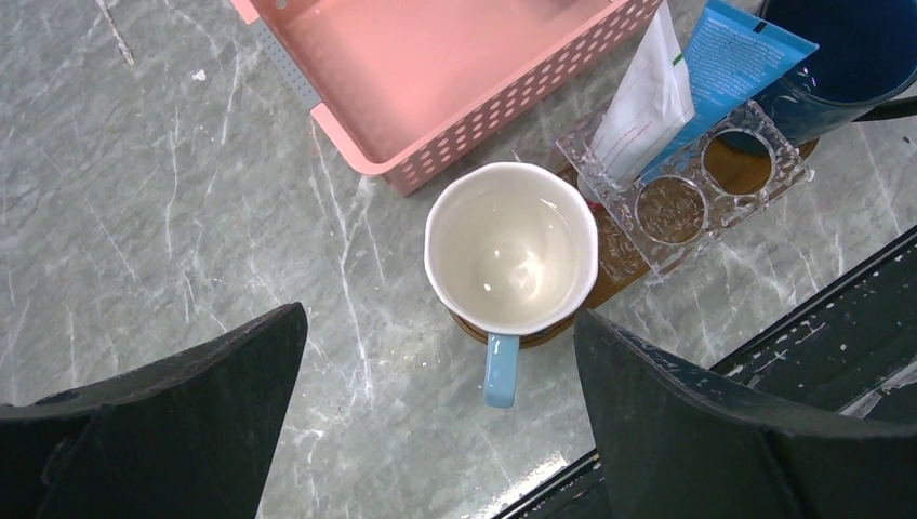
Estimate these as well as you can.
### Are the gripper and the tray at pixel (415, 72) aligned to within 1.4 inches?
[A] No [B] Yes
[A] No

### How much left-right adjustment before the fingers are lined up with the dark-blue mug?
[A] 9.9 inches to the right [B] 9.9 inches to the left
[A] 9.9 inches to the right

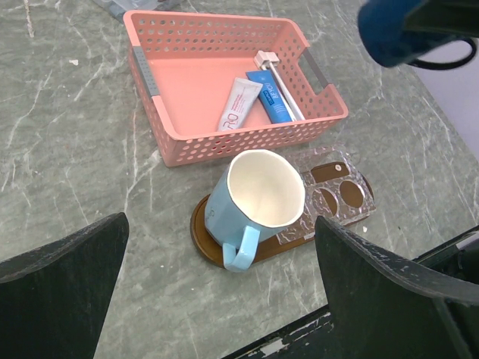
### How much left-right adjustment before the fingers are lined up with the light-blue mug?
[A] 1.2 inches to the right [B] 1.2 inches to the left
[A] 1.2 inches to the right

